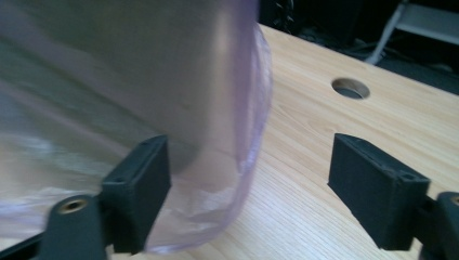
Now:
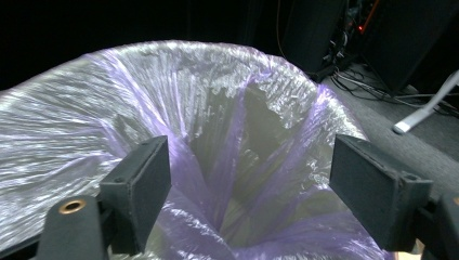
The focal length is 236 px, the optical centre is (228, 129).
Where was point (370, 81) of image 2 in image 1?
[323, 40]
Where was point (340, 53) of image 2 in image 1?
[289, 17]
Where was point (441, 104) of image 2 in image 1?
[386, 51]
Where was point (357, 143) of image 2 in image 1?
on the gripper
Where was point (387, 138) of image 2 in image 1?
hidden
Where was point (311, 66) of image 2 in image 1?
hidden
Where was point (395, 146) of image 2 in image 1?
hidden
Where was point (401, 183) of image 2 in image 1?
on the gripper
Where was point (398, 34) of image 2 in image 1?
out of view
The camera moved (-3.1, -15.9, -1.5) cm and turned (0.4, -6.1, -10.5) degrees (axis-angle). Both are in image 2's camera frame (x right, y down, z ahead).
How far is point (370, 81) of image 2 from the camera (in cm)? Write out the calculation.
Match in image 1: (323, 40)
Lens distortion: small
With the camera's turn undone = (323, 40) rotated by (-0.4, 6.1, 10.5) degrees = (369, 59)
Shift in y = 59 - 81 = -22 px
Pixels from centre = 59 - 129 = -70 px
Depth = (focal length * move down - pixels from centre * move ahead) / shift = (236 * (-15.9) - (-70) * (-1.5)) / (-22) = (-3752.4 - 105) / (-22) = -3857.4 / (-22) = 175.3 cm
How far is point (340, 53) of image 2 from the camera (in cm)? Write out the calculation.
Match in image 1: (289, 17)
Lens distortion: small
With the camera's turn undone = (289, 17) rotated by (-0.4, 6.1, 10.5) degrees = (337, 30)
Shift in y = 30 - 53 = -23 px
Pixels from centre = 30 - 129 = -99 px
Depth = (focal length * move down - pixels from centre * move ahead) / shift = (236 * (-15.9) - (-99) * (-1.5)) / (-23) = (-3752.4 - 148.5) / (-23) = -3900.9 / (-23) = 169.6 cm
